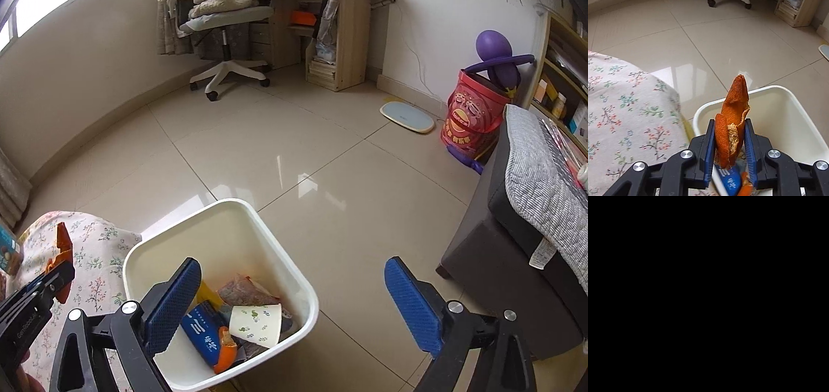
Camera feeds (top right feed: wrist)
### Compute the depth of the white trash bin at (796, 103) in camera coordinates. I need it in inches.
About 11.7 in

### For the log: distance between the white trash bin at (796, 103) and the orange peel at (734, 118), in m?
About 0.248 m

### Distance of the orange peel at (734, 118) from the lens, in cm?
About 11.6 cm

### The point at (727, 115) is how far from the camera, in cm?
About 11.9 cm

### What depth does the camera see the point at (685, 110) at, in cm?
About 58.6 cm

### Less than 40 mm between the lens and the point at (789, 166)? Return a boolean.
False

